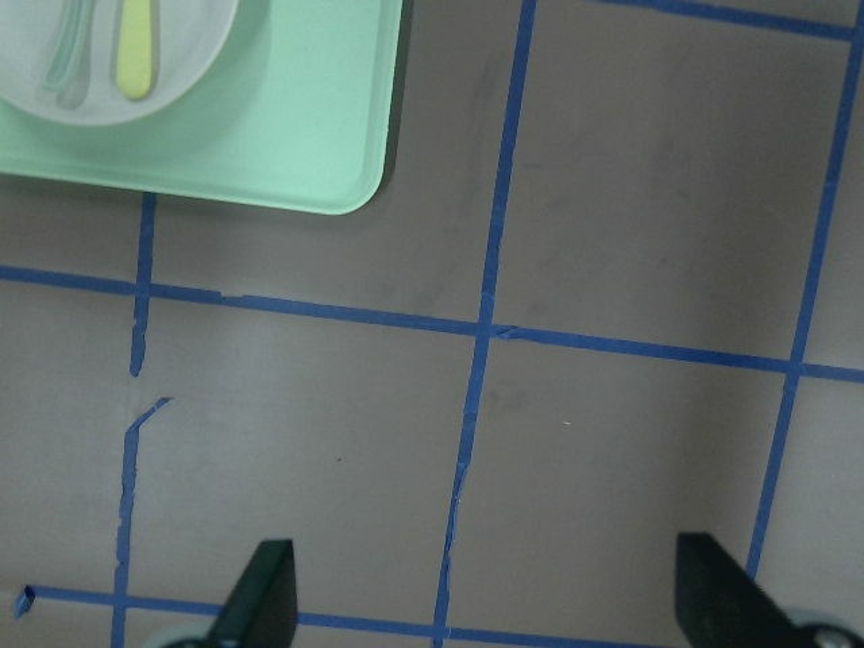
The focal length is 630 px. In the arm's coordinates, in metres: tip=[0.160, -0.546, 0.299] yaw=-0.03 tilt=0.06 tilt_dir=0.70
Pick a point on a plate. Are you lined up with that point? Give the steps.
Plate: at (193, 27)
Spot straight below the gripper: (435, 380)
Error right in the image ≈ -0.156 m
Error up in the image ≈ 0.243 m
Image right, in the arm's axes = (cos(yaw), sin(yaw)) = (cos(-0.03), sin(-0.03)) = (1.000, -0.030)
Image up, in the arm's axes = (-sin(yaw), cos(yaw)) = (0.030, 1.000)
Move = error right × image right + error up × image up = -0.156 × (1.000, -0.030) + 0.243 × (0.030, 1.000) = (-0.149, 0.248) m
New position = tip + move = (0.160, -0.546) + (-0.149, 0.248) = (0.011, -0.298) m
Length of the move = √((-0.149)² + 0.248²) = 0.289 m
Lined up (within 0.02 m)? 0.289 ≥ 0.02, so no
